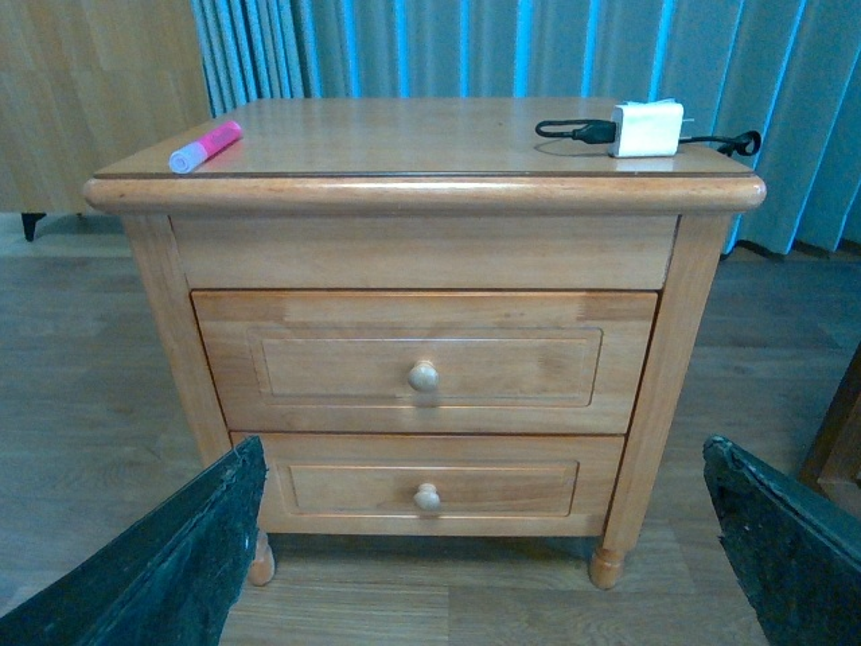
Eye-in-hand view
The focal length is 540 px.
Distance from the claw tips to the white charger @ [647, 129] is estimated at 38.2 cm.
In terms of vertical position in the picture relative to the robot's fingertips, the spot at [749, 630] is further down.
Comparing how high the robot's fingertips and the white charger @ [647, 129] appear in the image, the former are lower.
